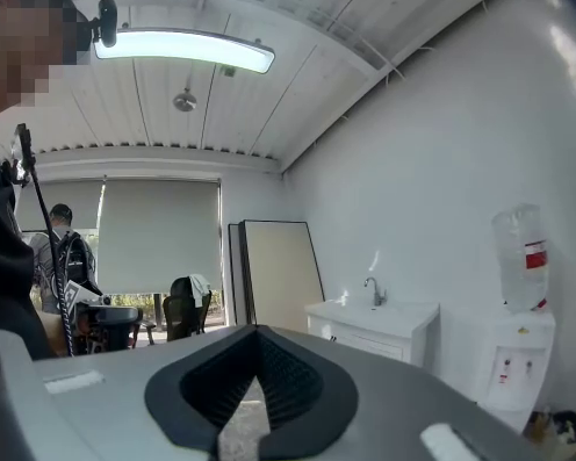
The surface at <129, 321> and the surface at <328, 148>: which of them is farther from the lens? surface at <328, 148>
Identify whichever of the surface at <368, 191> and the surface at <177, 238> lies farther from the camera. surface at <177, 238>
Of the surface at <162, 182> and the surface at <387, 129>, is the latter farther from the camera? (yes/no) no
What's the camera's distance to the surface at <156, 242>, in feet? 6.4
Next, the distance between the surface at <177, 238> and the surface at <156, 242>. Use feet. 1.0
